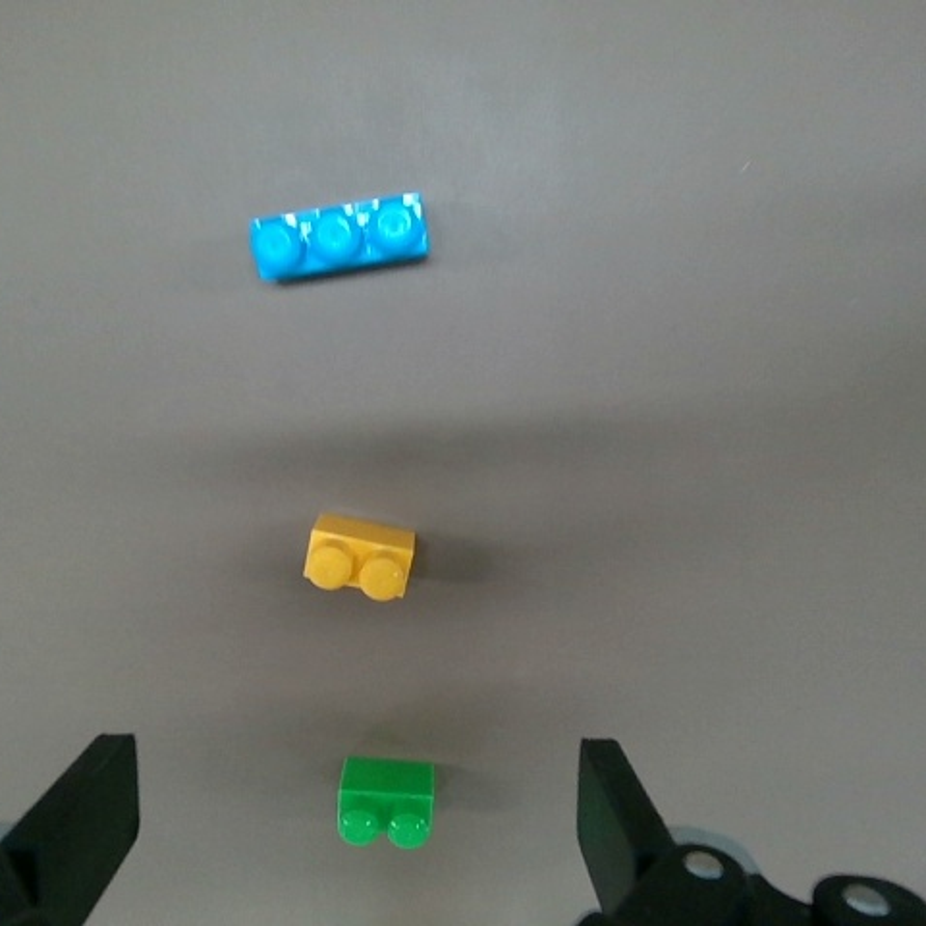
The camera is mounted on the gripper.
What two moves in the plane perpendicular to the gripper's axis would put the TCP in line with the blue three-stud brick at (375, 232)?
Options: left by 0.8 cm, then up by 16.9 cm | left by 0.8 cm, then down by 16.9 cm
left by 0.8 cm, then up by 16.9 cm
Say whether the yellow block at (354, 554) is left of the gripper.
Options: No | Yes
Yes
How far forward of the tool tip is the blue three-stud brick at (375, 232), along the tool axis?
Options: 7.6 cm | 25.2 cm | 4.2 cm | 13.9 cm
25.2 cm
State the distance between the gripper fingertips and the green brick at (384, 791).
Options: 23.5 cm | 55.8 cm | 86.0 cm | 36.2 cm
36.2 cm
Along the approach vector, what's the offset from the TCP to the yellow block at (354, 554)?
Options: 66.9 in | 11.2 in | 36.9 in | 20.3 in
11.2 in
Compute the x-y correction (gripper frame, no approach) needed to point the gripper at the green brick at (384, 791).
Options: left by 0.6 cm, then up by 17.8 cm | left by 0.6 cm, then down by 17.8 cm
left by 0.6 cm, then down by 17.8 cm
